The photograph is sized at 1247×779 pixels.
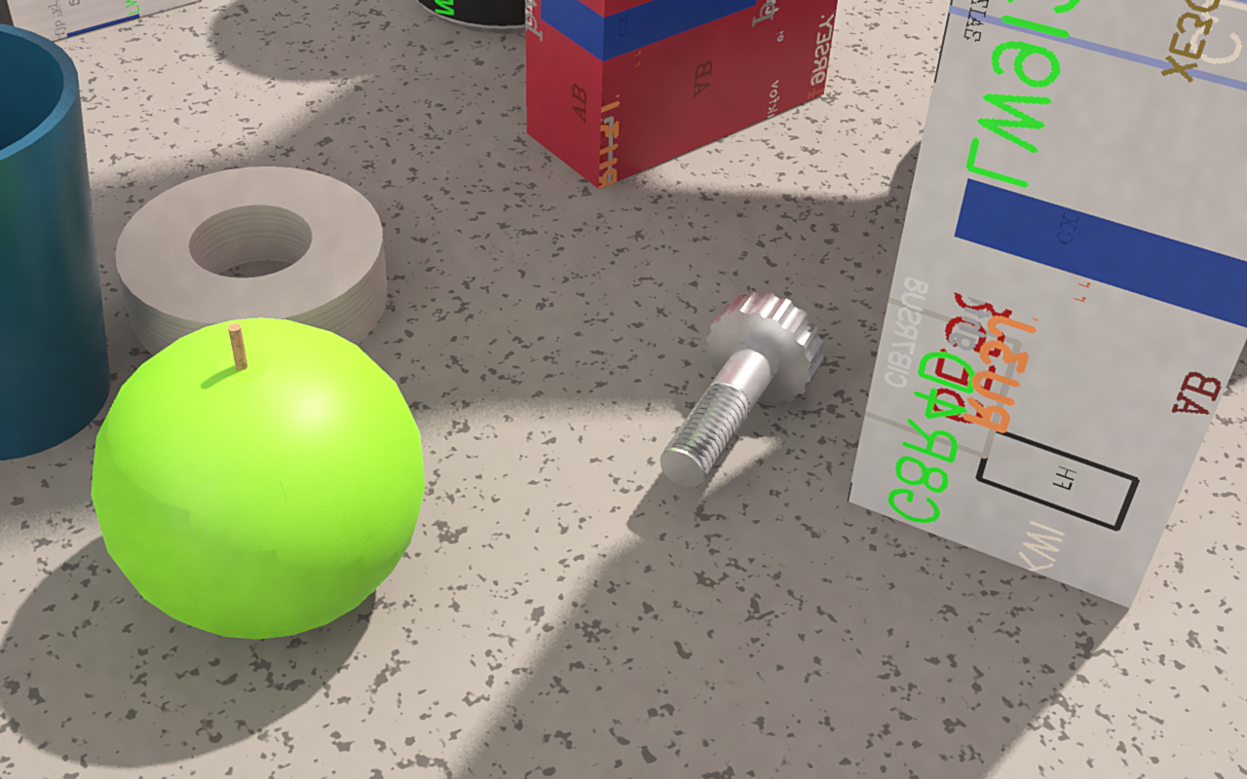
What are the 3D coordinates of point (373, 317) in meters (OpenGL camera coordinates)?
(-0.067, 0.019, -0.390)

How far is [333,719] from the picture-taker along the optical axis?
0.301 m

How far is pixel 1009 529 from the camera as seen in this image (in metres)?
0.332

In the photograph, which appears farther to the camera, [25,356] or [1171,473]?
[25,356]

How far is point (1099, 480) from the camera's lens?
0.311 m

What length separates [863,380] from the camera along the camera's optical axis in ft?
1.259

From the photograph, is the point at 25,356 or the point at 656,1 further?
the point at 656,1

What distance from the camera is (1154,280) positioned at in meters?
0.276

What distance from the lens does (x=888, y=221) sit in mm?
436

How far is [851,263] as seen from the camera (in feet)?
1.379

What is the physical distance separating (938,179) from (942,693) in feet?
0.358

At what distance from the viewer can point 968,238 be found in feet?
0.951

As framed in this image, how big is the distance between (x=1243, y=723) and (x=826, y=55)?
253 mm

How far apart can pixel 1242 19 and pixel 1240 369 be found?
17.4cm

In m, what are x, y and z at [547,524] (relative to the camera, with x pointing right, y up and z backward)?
(-0.018, -0.032, -0.343)

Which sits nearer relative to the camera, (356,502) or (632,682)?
(356,502)

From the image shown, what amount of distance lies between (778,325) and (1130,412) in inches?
3.57

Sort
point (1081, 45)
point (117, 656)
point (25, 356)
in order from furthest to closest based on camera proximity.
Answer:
point (25, 356), point (117, 656), point (1081, 45)

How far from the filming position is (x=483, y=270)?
0.412 m

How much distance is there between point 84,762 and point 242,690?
0.033 m

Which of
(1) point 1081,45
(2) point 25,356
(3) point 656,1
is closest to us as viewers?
(1) point 1081,45

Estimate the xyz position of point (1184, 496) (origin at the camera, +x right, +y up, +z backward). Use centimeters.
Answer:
(13.7, -2.6, -35.7)

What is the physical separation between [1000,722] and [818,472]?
0.255 feet
